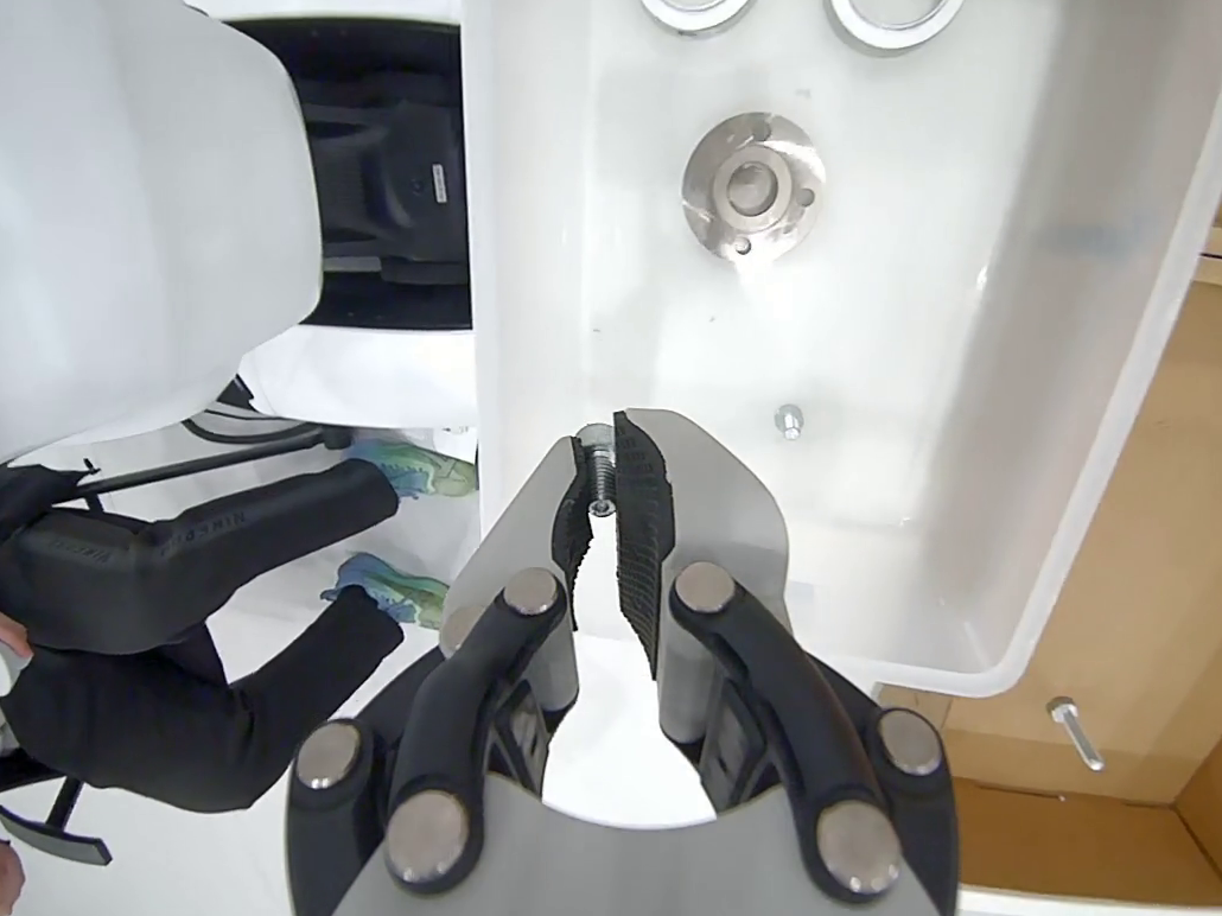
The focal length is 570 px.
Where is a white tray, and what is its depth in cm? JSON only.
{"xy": [953, 319], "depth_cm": 23.6}
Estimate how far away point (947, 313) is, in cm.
23.6
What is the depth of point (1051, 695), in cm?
30.7
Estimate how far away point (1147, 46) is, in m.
0.144
